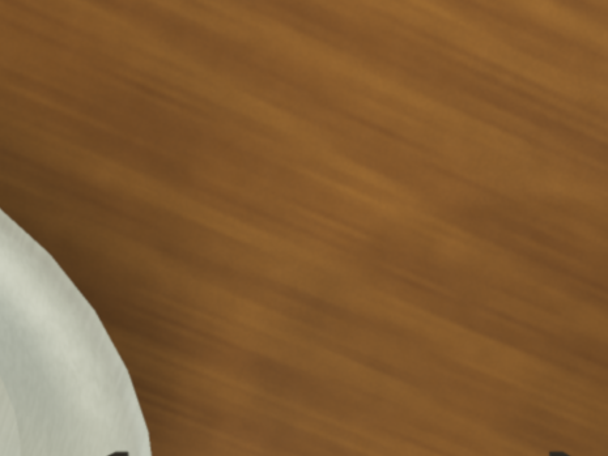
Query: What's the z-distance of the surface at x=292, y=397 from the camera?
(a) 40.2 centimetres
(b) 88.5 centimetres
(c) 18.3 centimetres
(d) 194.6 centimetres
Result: (c) 18.3 centimetres
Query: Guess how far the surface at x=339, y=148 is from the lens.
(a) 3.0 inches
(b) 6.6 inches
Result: (b) 6.6 inches
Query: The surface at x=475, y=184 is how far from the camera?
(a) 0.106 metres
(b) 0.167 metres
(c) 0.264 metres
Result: (b) 0.167 metres
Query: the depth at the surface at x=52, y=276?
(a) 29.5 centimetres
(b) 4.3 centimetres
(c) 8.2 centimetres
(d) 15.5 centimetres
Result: (d) 15.5 centimetres
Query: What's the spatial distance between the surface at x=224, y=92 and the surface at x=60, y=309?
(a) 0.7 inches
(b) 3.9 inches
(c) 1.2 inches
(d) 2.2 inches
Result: (d) 2.2 inches
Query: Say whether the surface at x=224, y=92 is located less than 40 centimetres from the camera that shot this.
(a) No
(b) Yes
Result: (b) Yes
